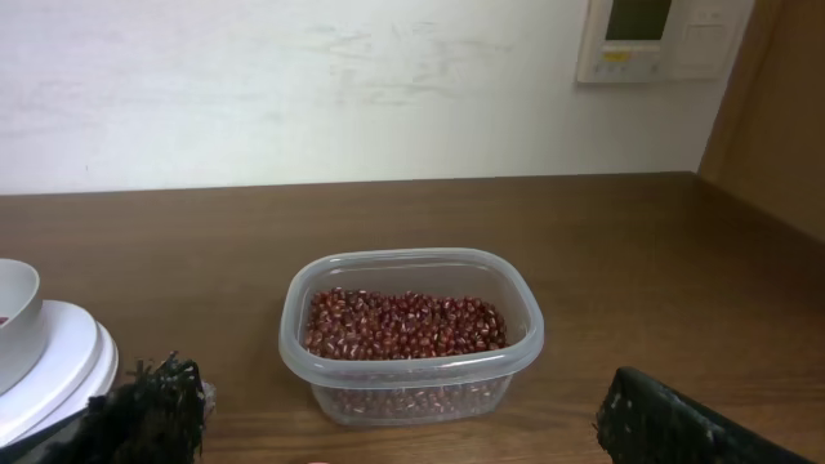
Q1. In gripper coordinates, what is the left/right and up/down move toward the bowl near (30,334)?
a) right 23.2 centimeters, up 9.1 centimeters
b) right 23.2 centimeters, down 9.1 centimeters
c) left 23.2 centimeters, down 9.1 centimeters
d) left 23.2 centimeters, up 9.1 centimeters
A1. c

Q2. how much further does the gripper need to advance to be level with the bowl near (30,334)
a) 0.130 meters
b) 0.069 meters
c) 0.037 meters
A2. a

